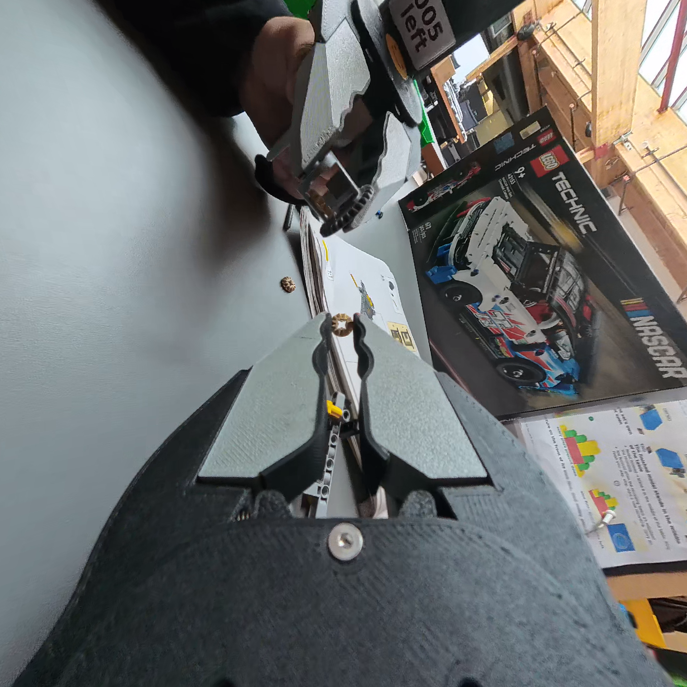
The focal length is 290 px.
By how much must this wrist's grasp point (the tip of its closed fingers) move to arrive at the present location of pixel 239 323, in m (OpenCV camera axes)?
(-0.066, 0.001, 0.033)

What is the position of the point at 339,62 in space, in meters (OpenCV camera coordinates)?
(-0.002, -0.130, 0.133)

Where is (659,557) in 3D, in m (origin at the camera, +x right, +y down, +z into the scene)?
(0.400, 0.271, 0.365)

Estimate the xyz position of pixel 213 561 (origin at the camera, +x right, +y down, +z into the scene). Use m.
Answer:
(-0.021, 0.036, 0.047)

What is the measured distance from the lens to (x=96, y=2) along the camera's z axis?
178 millimetres

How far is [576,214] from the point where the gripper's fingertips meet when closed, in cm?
42.3

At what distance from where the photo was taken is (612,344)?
319mm

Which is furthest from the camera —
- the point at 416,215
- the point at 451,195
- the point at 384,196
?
the point at 416,215

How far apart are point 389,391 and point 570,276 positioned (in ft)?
1.337

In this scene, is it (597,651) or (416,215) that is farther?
(416,215)

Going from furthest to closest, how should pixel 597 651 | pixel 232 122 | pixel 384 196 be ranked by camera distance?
pixel 232 122 → pixel 384 196 → pixel 597 651

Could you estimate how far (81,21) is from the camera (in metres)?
0.166

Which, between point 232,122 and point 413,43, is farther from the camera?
point 232,122

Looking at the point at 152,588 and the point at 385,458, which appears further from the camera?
the point at 385,458

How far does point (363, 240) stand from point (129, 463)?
1.121ft

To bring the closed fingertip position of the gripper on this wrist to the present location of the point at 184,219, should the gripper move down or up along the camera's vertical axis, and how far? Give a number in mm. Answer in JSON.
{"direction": "up", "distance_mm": 62}

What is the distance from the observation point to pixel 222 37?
0.190 m

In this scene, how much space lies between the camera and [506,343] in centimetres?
39.1

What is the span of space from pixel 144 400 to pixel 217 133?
8.48 inches

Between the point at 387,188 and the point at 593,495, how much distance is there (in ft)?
1.625

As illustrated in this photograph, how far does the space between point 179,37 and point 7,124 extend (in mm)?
133

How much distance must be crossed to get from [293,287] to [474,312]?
0.312 meters

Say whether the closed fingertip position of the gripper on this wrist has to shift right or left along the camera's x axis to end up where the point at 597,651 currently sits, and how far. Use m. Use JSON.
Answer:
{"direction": "right", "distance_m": 0.035}

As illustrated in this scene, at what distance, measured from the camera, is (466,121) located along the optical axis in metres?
3.136

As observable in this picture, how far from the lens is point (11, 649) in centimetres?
8.4

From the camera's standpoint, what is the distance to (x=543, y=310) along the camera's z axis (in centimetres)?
37.7

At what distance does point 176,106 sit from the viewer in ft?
0.664
